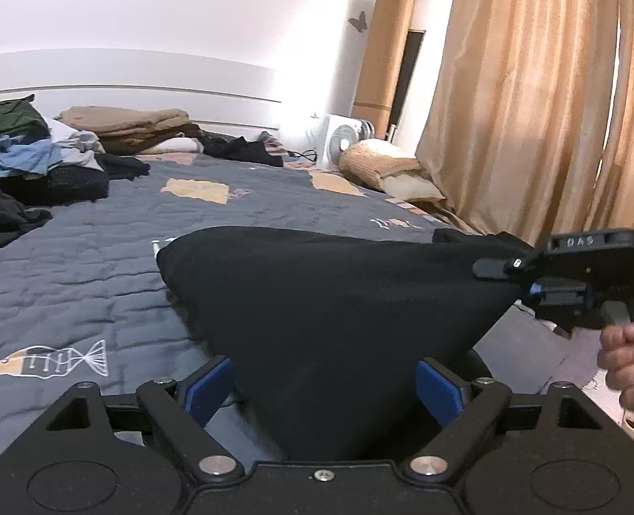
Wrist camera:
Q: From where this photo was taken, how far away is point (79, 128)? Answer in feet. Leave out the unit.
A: 4
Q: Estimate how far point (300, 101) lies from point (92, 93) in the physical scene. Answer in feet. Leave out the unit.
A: 4
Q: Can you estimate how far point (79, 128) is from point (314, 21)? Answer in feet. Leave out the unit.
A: 5
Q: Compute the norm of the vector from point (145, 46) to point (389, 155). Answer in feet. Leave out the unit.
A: 5
